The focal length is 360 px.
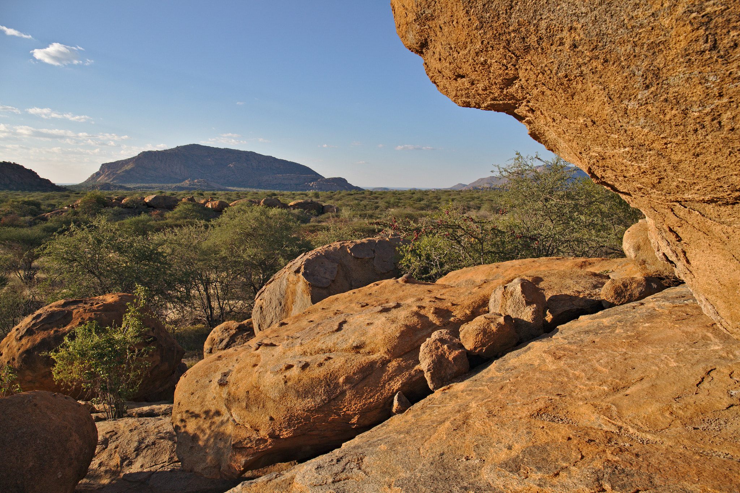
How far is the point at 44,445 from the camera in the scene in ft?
13.4

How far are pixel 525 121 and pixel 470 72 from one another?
0.62 m

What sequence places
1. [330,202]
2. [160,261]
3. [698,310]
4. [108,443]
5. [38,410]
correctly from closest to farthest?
[698,310] → [38,410] → [108,443] → [160,261] → [330,202]

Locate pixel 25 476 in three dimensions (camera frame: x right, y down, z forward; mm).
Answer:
(-3665, 2445, 3852)

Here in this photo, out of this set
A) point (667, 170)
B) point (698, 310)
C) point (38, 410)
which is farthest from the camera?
point (38, 410)

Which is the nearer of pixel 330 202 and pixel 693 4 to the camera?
pixel 693 4

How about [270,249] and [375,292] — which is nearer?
[375,292]

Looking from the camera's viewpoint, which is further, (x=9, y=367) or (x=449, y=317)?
(x=9, y=367)

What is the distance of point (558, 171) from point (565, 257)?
4530 millimetres

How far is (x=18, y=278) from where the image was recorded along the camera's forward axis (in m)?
16.2

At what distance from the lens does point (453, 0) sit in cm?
234

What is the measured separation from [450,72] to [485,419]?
281 cm

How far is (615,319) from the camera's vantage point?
3.70m

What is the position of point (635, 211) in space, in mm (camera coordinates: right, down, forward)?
(6560, -859, 8961)

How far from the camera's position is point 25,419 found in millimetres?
4129

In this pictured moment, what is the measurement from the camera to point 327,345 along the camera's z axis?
4.60 m

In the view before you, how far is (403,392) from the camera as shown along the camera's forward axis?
412cm

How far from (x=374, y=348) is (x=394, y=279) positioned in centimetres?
235

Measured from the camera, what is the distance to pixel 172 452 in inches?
205

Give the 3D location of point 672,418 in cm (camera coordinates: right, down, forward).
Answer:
(202, 115, 242)

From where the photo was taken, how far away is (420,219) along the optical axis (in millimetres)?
8648

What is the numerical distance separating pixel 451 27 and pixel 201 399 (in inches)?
211

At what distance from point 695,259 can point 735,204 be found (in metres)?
0.84
